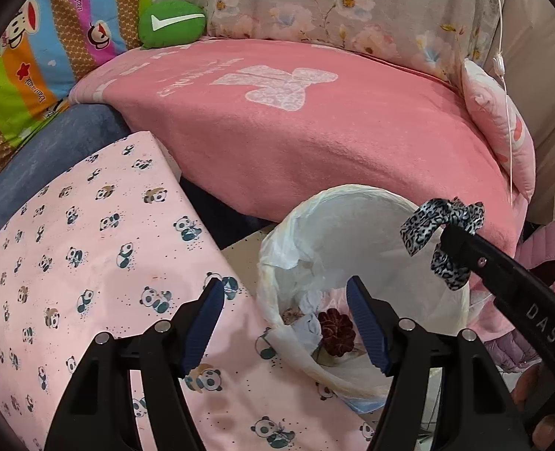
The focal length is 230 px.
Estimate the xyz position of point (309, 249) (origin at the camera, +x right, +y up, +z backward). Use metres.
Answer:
(0.045, -0.034, -0.321)

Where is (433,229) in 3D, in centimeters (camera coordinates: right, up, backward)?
(10.2, -0.3, -12.4)

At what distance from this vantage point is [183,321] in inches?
3.15

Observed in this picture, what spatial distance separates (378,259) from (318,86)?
363 millimetres

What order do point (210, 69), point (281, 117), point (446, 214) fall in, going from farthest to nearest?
point (210, 69) → point (281, 117) → point (446, 214)

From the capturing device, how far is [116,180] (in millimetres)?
288

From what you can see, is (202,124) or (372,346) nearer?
(372,346)

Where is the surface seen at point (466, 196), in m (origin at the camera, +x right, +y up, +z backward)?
(0.292, 0.044, -0.263)

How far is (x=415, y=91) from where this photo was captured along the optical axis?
1.552 feet

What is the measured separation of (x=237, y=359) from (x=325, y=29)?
1.017 m

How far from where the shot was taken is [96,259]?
0.697 feet

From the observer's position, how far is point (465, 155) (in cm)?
31.9

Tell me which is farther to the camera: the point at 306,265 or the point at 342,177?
the point at 306,265

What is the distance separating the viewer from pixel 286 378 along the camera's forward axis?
0.163 m

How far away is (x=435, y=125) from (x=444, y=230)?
1.306 feet

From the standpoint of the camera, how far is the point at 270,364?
17.0 centimetres

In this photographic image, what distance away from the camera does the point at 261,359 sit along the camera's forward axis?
0.172 meters

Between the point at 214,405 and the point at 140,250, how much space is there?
18.0 centimetres

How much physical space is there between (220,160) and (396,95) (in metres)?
0.436

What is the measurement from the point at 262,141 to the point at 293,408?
355mm

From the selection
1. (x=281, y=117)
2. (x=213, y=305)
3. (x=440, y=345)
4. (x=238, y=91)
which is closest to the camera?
(x=440, y=345)

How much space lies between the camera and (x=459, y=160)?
30.9 centimetres

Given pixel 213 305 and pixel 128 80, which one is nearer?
pixel 213 305
